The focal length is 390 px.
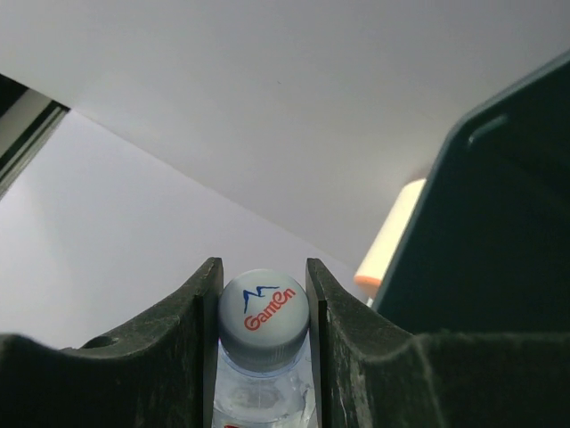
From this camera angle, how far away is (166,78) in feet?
2.16

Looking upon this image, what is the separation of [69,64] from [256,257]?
0.61m

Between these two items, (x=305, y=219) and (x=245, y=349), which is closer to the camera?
(x=245, y=349)

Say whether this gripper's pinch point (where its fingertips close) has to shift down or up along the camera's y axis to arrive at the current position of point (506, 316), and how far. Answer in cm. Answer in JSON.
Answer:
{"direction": "down", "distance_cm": 5.8}

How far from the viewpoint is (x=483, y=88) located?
39.9cm

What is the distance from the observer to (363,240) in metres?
0.90

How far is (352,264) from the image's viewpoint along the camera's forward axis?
1.08 meters

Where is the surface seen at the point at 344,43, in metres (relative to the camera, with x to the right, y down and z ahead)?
(0.066, -0.190, 0.429)

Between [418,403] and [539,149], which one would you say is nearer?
[418,403]

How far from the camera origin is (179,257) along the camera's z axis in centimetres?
98.2

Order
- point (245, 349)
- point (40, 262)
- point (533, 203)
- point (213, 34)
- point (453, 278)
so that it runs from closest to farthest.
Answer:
point (245, 349) < point (453, 278) < point (533, 203) < point (213, 34) < point (40, 262)

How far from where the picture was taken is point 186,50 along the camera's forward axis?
22.18 inches

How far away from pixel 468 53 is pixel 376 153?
0.23 m

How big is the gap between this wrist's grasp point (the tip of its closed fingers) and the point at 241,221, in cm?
90.9

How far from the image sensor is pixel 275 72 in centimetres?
52.2

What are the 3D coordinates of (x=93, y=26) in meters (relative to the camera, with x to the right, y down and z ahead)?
(-0.309, -0.302, 0.615)

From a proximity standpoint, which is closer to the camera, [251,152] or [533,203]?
[533,203]

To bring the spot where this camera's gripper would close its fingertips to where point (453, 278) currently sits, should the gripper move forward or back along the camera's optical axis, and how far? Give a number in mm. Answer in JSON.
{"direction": "forward", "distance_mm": 139}

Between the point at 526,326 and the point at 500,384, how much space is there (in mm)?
320

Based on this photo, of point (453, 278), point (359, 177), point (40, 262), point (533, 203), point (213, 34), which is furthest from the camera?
point (40, 262)

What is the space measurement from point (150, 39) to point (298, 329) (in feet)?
1.93

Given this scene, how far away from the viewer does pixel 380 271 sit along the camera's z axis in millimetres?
508

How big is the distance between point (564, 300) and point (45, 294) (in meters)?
0.97

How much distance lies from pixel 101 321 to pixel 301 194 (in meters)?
0.56

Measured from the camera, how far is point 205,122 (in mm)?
737

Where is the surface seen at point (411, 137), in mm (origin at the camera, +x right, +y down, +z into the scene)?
(168, -102, 517)

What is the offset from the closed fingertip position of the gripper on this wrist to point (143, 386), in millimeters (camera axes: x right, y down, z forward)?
(-14, 7, -90)
